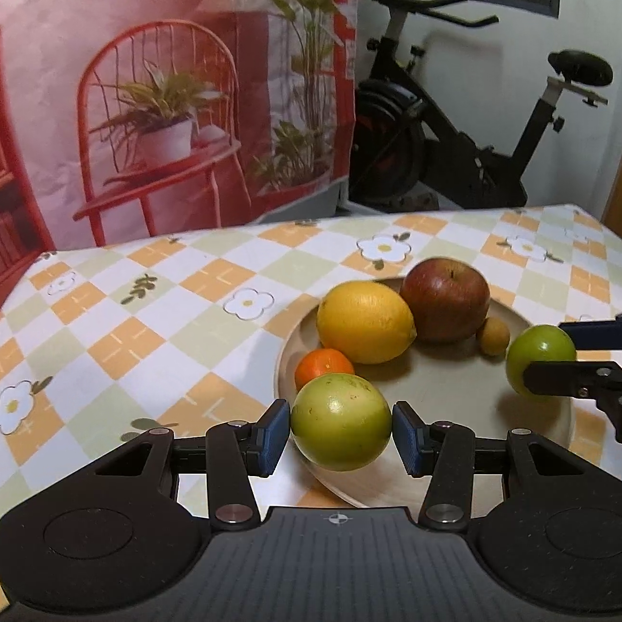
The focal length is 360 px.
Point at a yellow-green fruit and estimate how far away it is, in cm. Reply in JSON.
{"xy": [339, 415], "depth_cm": 13.9}
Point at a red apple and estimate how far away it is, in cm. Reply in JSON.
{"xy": [446, 294], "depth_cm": 22.9}
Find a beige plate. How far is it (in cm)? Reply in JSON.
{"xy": [451, 383], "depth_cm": 23.8}
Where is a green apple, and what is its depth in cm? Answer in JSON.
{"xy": [544, 342], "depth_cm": 17.7}
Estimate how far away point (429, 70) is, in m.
1.172
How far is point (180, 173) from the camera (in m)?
0.713
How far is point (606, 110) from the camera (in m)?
0.844
